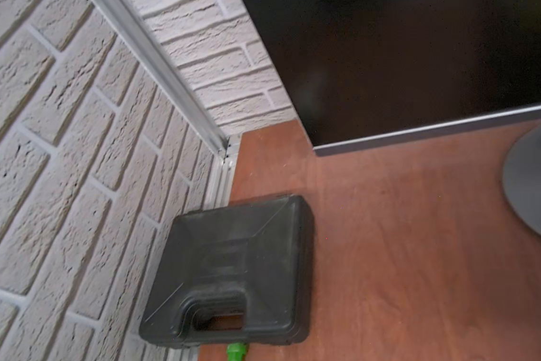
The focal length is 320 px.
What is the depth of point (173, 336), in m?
0.42
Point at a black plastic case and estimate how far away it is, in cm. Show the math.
Pixel: (238, 252)
Edges: (224, 207), (228, 342)
Size in the image = √((228 − 224)² + (342 − 207)²) = 135 px
Real size ≈ 18.1 cm
Depth = focal length × real size ÷ size in the image = 320 × 18.1 ÷ 135 = 42.9 cm
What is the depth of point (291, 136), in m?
0.64
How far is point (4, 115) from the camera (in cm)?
35.1
